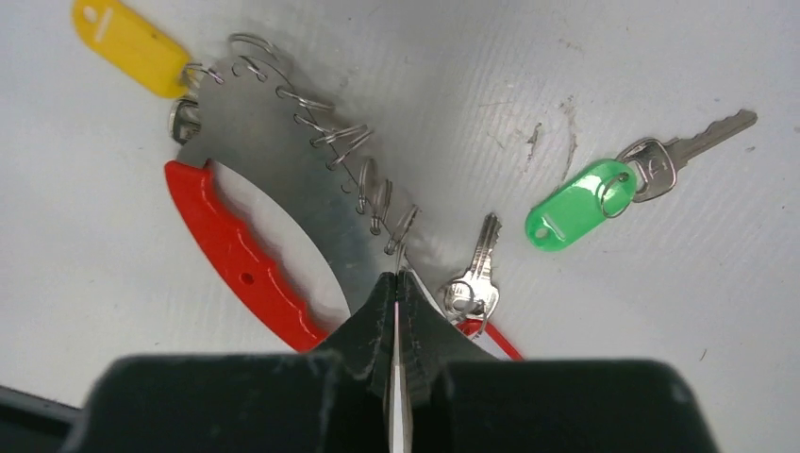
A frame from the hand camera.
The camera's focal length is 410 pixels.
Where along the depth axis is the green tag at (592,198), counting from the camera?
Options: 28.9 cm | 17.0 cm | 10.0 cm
17.0 cm
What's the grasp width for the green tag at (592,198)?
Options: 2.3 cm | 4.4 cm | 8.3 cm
2.3 cm
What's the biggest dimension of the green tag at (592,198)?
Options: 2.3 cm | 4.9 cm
4.9 cm
